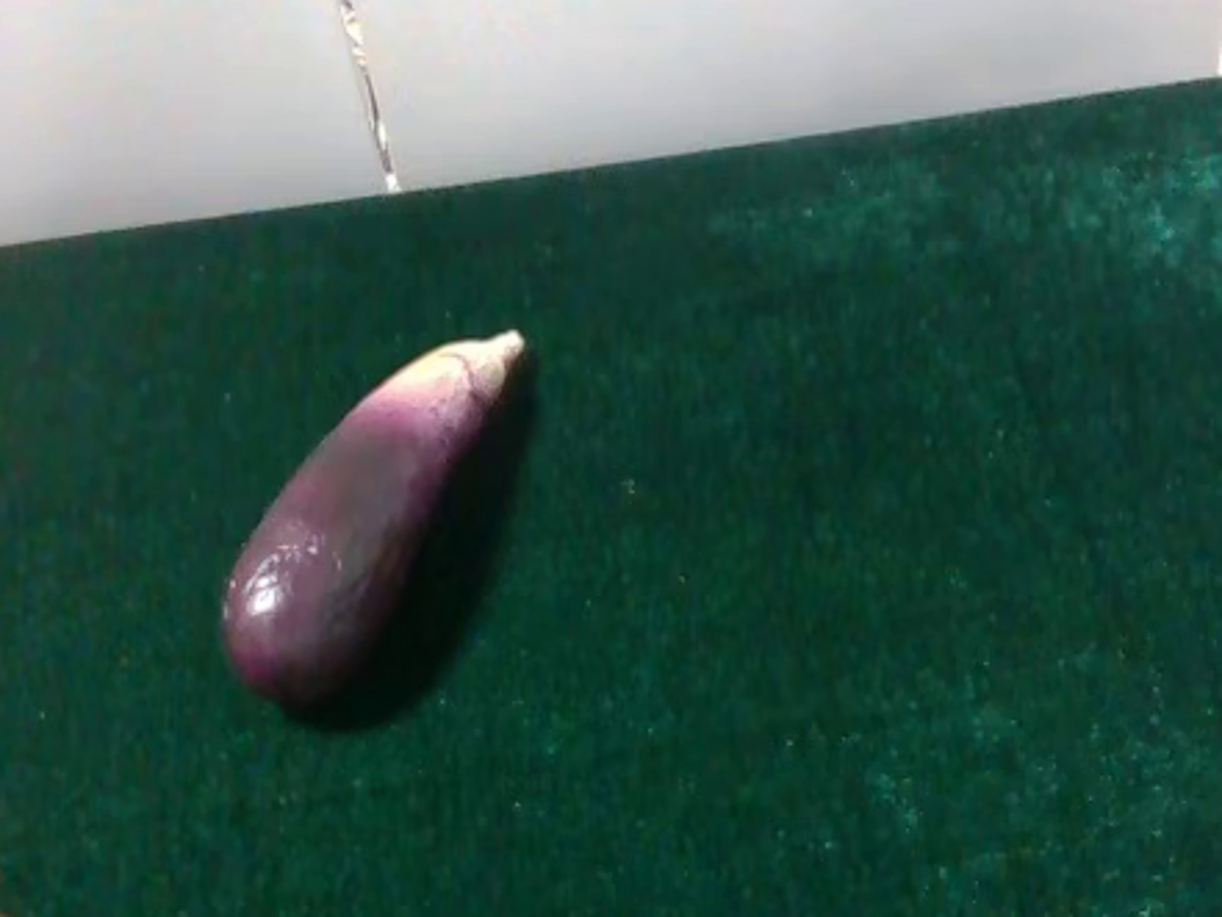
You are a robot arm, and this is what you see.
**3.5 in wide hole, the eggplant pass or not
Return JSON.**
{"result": true}

